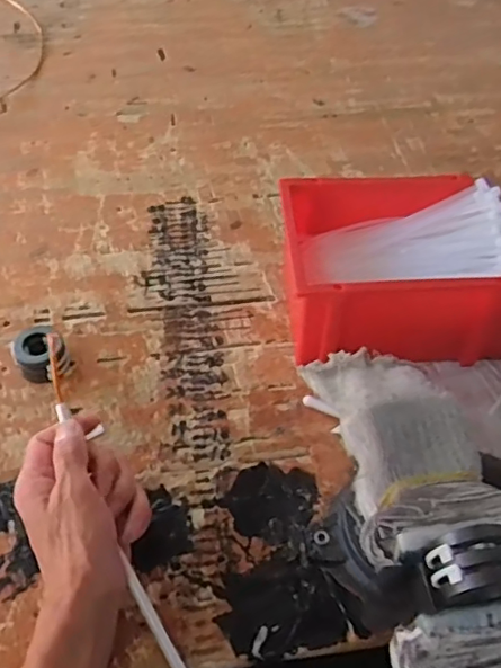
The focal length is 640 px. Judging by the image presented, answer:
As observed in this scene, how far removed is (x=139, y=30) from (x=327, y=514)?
873mm

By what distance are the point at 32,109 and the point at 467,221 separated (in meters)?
0.61

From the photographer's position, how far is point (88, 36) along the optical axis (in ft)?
3.38

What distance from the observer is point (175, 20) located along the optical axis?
1094 millimetres

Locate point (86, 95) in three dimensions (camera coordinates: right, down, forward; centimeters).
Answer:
(-23.4, -33.9, 91.0)

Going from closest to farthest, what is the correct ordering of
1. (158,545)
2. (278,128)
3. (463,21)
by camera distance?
1. (158,545)
2. (278,128)
3. (463,21)

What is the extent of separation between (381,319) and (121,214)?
34.5cm

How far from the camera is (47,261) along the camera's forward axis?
68.5 cm

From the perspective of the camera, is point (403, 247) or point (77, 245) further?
point (77, 245)

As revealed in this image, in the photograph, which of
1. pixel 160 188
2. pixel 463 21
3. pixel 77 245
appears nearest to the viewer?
pixel 77 245

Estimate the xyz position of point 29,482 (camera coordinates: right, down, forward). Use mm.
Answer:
(-155, 104, 448)

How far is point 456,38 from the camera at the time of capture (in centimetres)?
112.0

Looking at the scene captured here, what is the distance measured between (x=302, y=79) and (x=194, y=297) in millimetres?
496

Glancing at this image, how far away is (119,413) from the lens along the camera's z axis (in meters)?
0.56

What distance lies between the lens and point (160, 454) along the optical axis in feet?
1.77

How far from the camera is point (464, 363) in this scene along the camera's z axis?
0.61 metres

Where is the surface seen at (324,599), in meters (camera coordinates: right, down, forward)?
(0.055, 0.197, 0.472)

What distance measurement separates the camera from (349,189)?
0.61 meters

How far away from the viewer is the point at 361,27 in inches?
42.88

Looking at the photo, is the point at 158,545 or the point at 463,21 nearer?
the point at 158,545

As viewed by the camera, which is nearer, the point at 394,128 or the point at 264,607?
the point at 264,607

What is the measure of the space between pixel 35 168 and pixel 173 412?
1.338 feet

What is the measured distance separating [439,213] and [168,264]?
0.936 feet
